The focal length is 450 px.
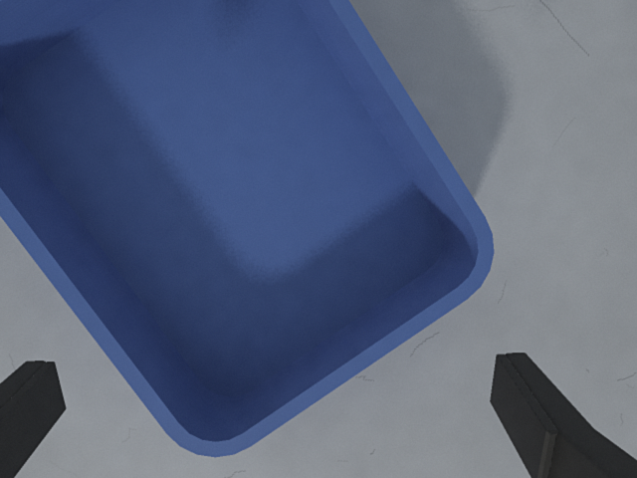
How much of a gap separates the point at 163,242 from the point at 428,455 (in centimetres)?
14.4

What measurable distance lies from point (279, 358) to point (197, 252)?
0.179 feet

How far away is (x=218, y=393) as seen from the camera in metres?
0.18

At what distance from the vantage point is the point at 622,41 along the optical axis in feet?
0.61

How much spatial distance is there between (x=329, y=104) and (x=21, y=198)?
113mm

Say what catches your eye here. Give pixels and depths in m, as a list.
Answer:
- tray [229, 199]: 0.179 m

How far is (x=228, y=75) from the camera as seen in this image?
6.88 inches

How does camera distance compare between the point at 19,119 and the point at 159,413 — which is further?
the point at 19,119

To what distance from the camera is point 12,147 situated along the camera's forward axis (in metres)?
0.16

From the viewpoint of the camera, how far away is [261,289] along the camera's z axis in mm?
183

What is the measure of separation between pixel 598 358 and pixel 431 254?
0.294 feet

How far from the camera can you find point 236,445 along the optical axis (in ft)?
0.50

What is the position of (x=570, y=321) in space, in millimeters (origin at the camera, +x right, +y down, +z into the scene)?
(109, 35, 195)

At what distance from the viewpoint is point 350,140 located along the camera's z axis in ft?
0.59

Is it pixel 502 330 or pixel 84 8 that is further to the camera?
pixel 502 330

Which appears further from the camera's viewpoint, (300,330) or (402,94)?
(300,330)

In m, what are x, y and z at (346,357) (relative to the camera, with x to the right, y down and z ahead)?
(0.010, 0.041, 0.156)

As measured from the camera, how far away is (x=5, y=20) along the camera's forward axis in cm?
14.4
